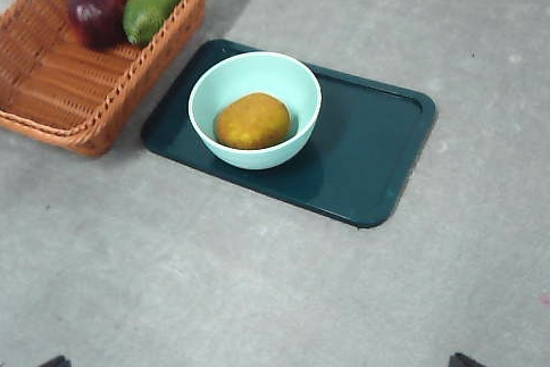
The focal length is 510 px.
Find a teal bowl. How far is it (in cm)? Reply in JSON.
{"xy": [276, 74], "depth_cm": 49.4}
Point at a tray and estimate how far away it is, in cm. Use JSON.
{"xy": [349, 173], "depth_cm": 48.1}
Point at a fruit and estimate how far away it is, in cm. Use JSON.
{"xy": [152, 2], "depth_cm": 53.9}
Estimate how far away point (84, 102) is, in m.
0.552
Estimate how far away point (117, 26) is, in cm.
55.8
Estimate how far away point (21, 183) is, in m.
0.521
